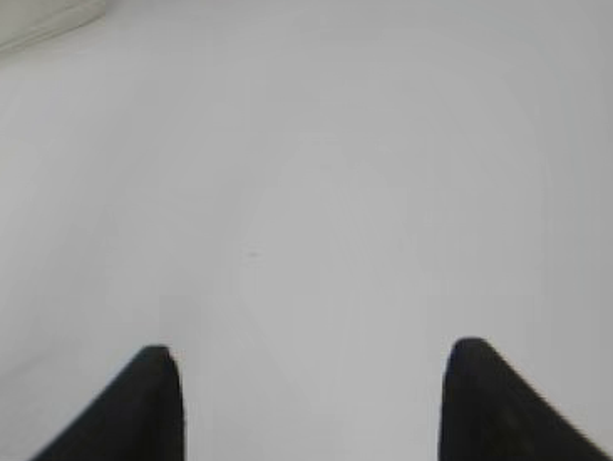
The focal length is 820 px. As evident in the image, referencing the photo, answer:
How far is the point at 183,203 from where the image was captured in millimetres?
406

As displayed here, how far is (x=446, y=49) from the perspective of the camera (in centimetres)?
45.6

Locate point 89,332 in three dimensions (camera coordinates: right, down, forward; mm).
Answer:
(-96, 45, 368)

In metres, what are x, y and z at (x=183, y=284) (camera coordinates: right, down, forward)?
(-0.057, 0.025, 0.380)

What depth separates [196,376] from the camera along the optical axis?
355 millimetres

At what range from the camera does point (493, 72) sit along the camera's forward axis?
1.457 feet

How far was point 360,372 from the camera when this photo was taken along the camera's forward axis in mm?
351

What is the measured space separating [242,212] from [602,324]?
174 mm

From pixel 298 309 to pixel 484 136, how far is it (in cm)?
13.6

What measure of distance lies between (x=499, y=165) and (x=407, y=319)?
10.0cm

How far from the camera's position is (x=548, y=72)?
442mm

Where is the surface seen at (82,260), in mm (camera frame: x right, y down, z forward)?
(-105, 14, 390)

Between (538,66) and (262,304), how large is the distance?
0.668ft

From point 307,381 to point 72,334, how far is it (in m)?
0.107

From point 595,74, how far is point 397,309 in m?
0.179

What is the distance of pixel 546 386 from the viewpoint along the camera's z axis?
1.128 feet

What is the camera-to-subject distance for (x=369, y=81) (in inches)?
17.56

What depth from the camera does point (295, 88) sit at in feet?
1.462
